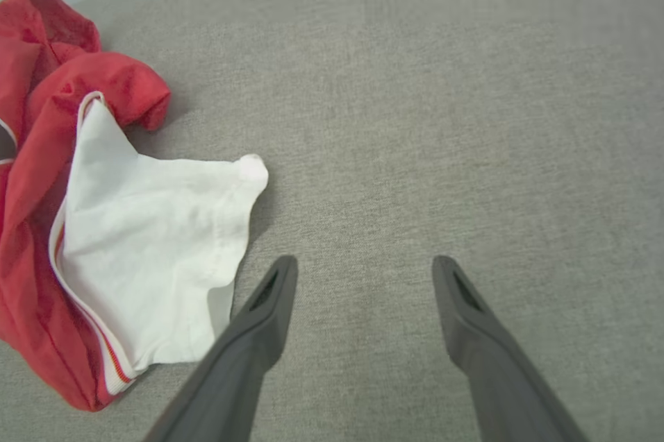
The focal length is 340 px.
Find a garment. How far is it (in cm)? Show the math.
Location: (148, 236)
Opposite edges: (106, 387), (169, 160)
Size in pixels = sqrt((169 - 106)^2 + (387 - 160)^2) = 236 px
True size: about 12.2 cm
Depth = focal length * true size / size in pixels = 340 * 12.2 / 236 = 17.6 cm
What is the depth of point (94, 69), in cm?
19.2
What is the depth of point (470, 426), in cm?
14.1
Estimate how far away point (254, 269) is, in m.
0.176
